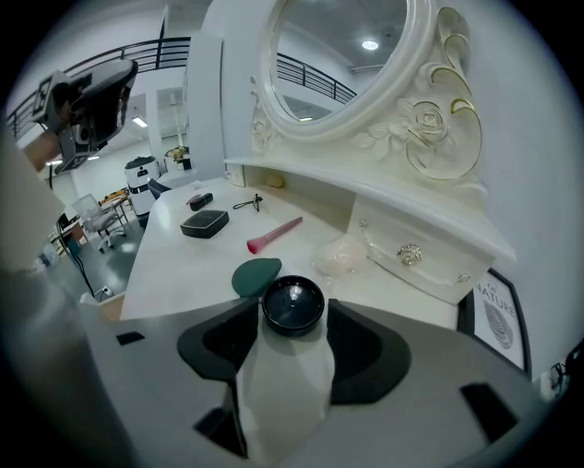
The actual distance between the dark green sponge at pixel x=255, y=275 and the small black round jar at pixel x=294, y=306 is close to 2.1 inches.
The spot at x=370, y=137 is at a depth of 7.9 inches.
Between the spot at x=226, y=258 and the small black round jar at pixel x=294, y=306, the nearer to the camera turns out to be the small black round jar at pixel x=294, y=306.
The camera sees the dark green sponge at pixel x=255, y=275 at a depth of 5.3 inches.
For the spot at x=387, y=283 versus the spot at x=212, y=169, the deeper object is the spot at x=212, y=169.
